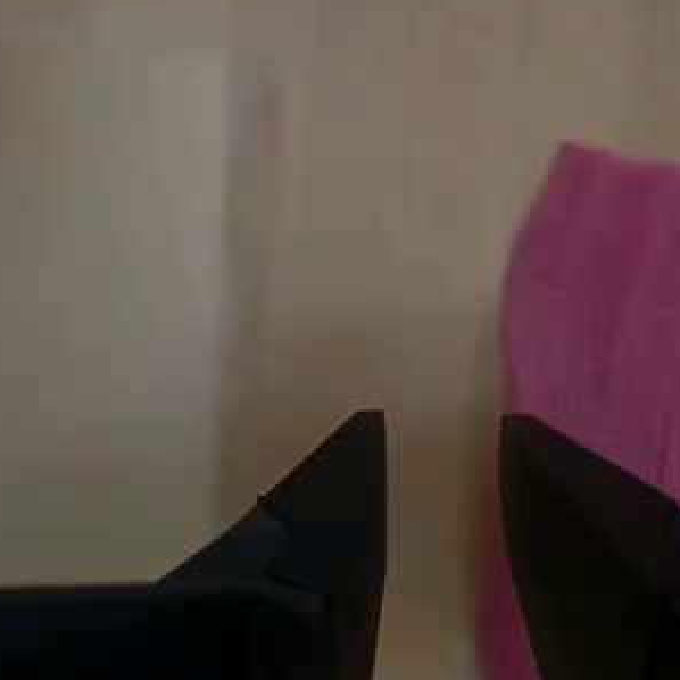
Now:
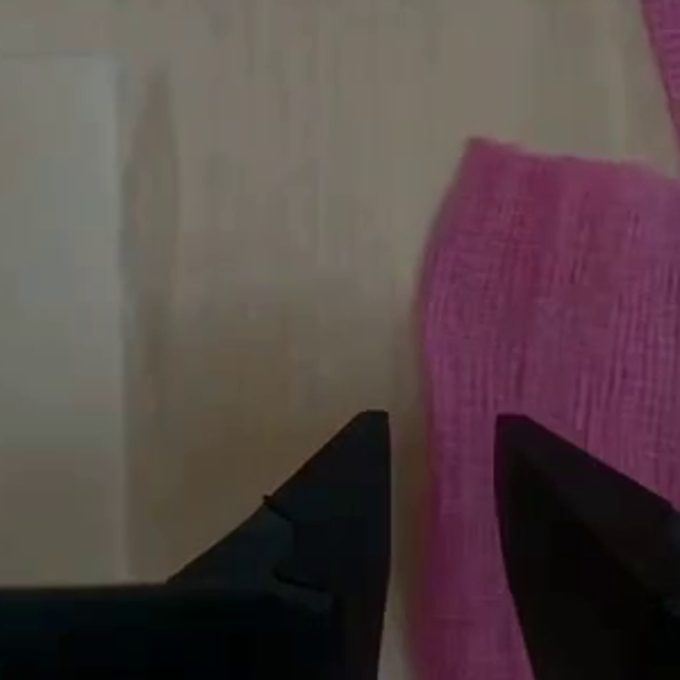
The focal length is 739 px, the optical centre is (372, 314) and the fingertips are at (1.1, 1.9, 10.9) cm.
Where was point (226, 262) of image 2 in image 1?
[322, 261]
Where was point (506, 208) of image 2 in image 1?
[593, 213]
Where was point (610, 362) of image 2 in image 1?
out of view
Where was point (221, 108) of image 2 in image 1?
[328, 109]
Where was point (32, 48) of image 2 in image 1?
[158, 44]
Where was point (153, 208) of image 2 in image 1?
[257, 205]
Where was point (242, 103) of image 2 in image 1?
[347, 105]
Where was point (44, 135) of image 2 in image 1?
[163, 128]
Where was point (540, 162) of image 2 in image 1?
[628, 169]
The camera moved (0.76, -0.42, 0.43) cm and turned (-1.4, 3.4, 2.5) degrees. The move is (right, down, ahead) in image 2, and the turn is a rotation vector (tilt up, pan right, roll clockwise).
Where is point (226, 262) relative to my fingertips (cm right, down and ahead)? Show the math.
Match in image 1: (322, 261)
Lens distortion: small
With the camera's turn undone = (322, 261) rotated by (1.4, -3.4, -2.5) degrees = (275, 246)
Disparity in x = 275 - 226 = 49 px
Pixels from centre = 275 - 372 = -97 px
Depth = (focal length · move right - pixels from centre · move ahead) / disparity = (739 · 0.76 - (-97) · 0.43) / 49 = (561.64 - (-41.71)) / 49 = 603.35 / 49 = 12.3 cm
Right of the camera = (x - centre x) · depth / focal length = (226 - 372) · 12.3 / 739 = -2.4 cm
Down from the camera = (y - centre y) · depth / focal length = (262 - 314) · 12.3 / 739 = -0.9 cm
Offset = (right, down, depth) - fingertips = (-2.4, -0.9, 12.3) - (1.1, 1.9, 10.9) = (-3.5, -2.8, 1.4) cm
Is that point where the fingertips would close? no
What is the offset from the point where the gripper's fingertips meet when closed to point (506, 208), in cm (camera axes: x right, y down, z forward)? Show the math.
Match in image 1: (593, 213)
Lens distortion: small
With the camera's turn undone = (593, 213) rotated by (1.4, -3.4, -2.5) degrees = (542, 188)
Disparity in x = 542 - 506 = 36 px
Pixels from centre = 542 - 372 = 170 px
Depth = (focal length · move right - pixels from centre · move ahead) / disparity = (739 · 0.76 - 170 · 0.43) / 36 = (561.64 - 73.1) / 36 = 488.54 / 36 = 13.6 cm
Right of the camera = (x - centre x) · depth / focal length = (506 - 372) · 13.6 / 739 = 2.5 cm
Down from the camera = (y - centre y) · depth / focal length = (208 - 314) · 13.6 / 739 = -2.0 cm
Offset = (right, down, depth) - fingertips = (2.5, -2.0, 13.6) - (1.1, 1.9, 10.9) = (1.4, -3.9, 2.7) cm
Is that point where the fingertips would close? no
